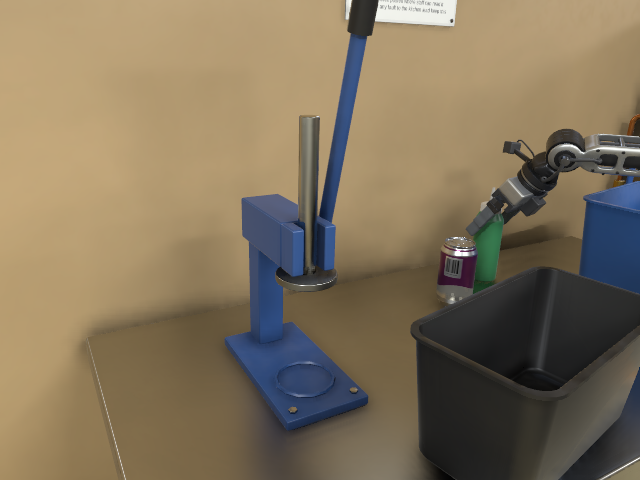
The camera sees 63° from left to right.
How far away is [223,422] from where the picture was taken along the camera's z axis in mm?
658

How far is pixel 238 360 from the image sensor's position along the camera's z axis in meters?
0.777

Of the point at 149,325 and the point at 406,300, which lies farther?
the point at 406,300

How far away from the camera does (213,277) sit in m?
0.943

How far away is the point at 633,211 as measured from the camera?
899mm

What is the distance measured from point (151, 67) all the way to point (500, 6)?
71.7 centimetres

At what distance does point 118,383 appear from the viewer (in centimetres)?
72.9

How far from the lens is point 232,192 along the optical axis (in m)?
0.911

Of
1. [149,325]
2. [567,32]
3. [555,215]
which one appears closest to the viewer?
[149,325]

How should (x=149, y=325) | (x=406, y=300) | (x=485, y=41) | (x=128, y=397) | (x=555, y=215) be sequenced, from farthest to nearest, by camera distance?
1. (x=555, y=215)
2. (x=485, y=41)
3. (x=406, y=300)
4. (x=149, y=325)
5. (x=128, y=397)

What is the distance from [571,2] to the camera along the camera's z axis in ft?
3.830

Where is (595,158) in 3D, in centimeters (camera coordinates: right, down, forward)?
(46.9, -13.9, 89.7)

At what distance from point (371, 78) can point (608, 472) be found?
718 mm

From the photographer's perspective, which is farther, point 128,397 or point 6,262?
point 6,262

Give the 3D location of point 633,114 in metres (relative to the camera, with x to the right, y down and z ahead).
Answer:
(0.835, -0.334, 1.402)

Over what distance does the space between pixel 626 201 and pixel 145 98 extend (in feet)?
3.129

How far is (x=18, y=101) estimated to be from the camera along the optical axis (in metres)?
0.718

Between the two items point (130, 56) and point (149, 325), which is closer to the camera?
point (130, 56)

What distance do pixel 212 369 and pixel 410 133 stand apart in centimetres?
60.3

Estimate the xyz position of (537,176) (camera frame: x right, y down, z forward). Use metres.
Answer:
(0.394, -0.115, 0.953)

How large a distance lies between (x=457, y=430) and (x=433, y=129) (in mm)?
691

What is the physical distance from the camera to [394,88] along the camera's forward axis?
100.9 centimetres

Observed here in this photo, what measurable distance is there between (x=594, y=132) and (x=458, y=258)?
686mm
